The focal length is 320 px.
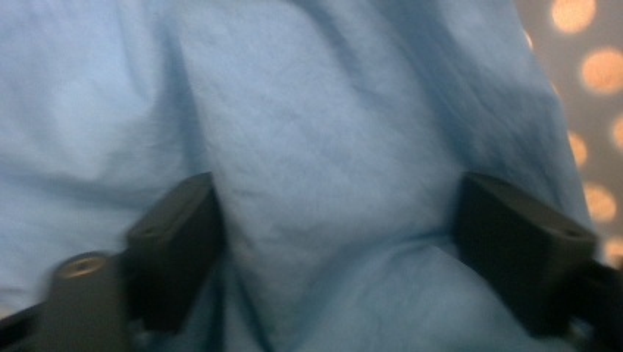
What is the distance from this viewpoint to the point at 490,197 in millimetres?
76

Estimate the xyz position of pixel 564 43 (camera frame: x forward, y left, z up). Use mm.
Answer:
(112, -89, 47)

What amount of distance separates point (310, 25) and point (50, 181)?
8.7 cm

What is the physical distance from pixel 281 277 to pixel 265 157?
0.03m

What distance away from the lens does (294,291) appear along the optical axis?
83 mm

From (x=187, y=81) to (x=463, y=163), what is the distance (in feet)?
0.27

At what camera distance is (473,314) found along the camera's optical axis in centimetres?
7.5

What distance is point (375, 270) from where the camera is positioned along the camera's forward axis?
85 millimetres

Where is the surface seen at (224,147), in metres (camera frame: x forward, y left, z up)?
(0.085, 0.023, 0.008)

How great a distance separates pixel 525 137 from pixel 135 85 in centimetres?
10.8

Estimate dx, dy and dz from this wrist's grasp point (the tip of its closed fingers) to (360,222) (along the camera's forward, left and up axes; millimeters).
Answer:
(-29, -3, -5)

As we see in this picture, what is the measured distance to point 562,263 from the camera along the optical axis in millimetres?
62

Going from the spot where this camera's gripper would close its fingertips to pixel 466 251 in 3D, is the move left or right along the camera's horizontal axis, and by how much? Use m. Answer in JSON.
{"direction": "right", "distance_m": 0.031}

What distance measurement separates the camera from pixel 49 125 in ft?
0.30

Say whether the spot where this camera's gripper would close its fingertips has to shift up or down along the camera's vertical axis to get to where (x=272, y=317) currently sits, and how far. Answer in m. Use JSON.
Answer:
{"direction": "down", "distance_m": 0.029}

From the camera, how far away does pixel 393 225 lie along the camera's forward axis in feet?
0.28

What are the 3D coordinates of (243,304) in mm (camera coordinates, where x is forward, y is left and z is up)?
(86, 18, -35)

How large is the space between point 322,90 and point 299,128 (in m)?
0.01

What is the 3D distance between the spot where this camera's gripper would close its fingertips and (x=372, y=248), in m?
0.03

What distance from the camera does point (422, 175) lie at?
0.09m

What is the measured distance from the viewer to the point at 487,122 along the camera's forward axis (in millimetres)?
82

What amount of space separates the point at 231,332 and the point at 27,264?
2.46 inches
